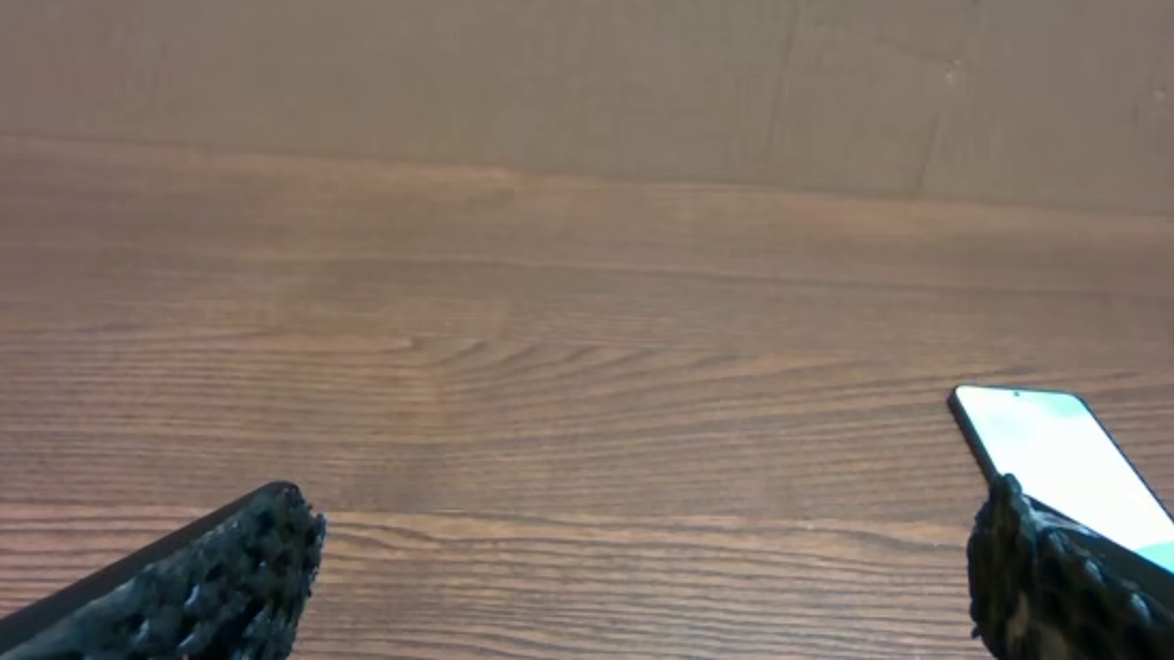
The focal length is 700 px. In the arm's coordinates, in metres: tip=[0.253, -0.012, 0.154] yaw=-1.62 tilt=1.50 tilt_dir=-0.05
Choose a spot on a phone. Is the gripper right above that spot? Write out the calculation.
Phone: pixel (1070, 468)
Going straight down, the gripper lands: below the image
Offset right in the image: about 0.225 m
Offset up in the image: about 0.184 m
Image right, in the arm's axes = (cos(yaw), sin(yaw)) = (cos(-1.62), sin(-1.62)) = (-0.049, -0.999)
Image up, in the arm's axes = (-sin(yaw), cos(yaw)) = (0.999, -0.049)
Move = offset right * image right + offset up * image up = 0.225 * (-0.049, -0.999) + 0.184 * (0.999, -0.049) = (0.173, -0.234) m
Target = tip + move = (0.253, -0.012) + (0.173, -0.234) = (0.426, -0.246) m
Distance to move = sqrt(0.173^2 + (-0.234)^2) = 0.291 m
Lined up (within 0.02 m)? 0.291 >= 0.02, so no
